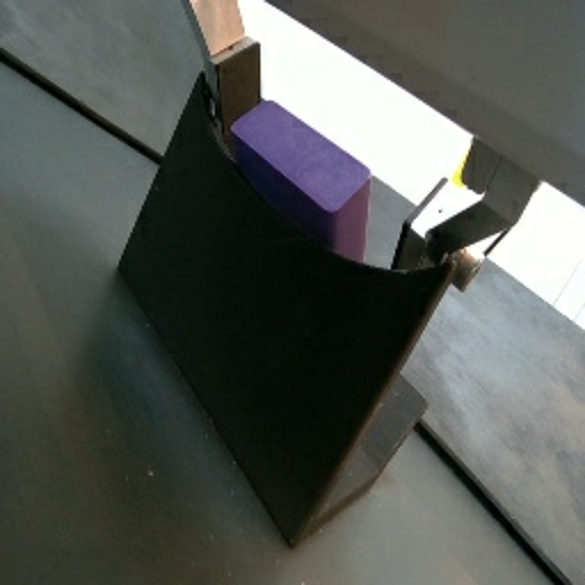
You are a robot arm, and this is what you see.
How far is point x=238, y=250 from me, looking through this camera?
Somewhere near 127 mm.
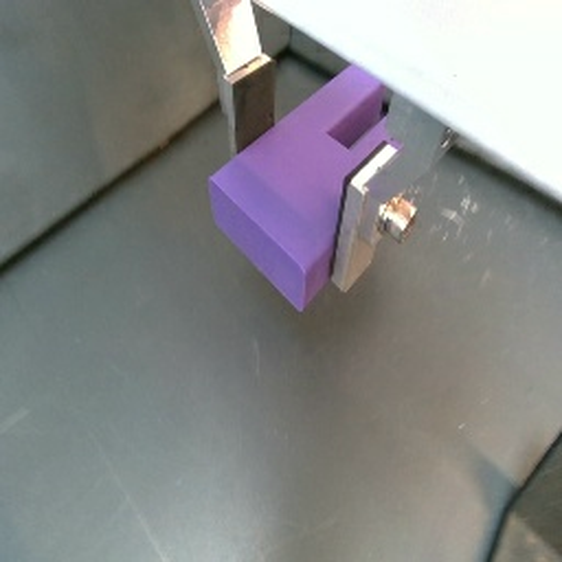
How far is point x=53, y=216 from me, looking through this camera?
Somewhere near 207 mm.
